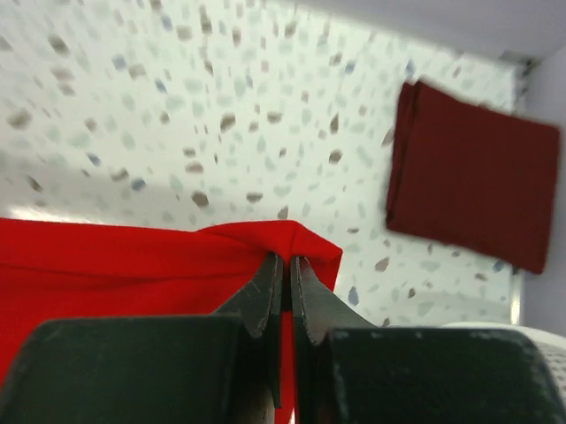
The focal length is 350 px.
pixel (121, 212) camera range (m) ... 0.381
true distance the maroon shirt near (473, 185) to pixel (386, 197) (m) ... 0.114
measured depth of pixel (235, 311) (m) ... 0.083
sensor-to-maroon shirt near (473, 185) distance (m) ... 0.434
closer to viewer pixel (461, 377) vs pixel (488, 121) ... pixel (461, 377)
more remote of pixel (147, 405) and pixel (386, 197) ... pixel (386, 197)
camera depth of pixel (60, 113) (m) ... 0.393
